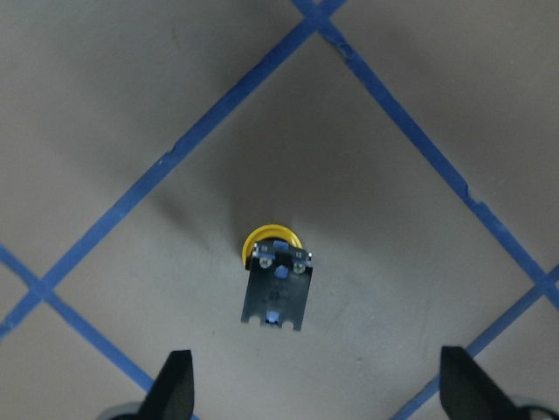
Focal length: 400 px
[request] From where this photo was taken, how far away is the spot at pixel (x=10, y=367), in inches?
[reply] 9.2 inches
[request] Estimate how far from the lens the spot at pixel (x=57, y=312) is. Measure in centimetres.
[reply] 23.1 centimetres
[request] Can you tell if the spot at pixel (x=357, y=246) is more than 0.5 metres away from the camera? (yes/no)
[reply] No
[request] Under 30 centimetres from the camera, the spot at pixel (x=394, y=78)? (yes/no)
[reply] Yes
